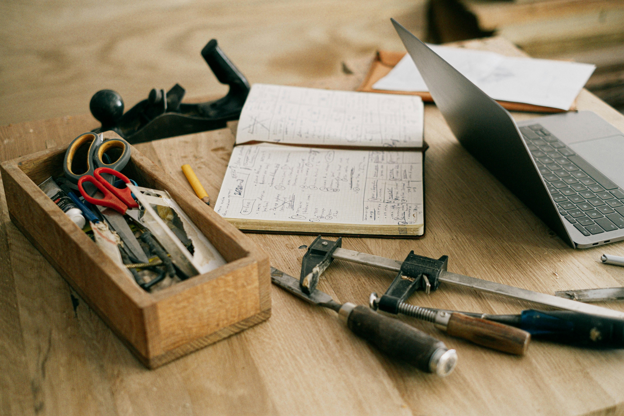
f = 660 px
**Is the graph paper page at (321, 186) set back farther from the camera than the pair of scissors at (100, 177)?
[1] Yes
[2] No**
1

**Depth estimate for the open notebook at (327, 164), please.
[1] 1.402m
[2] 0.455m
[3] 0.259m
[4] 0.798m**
4

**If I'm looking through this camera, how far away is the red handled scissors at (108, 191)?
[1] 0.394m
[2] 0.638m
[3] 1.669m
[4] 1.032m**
2

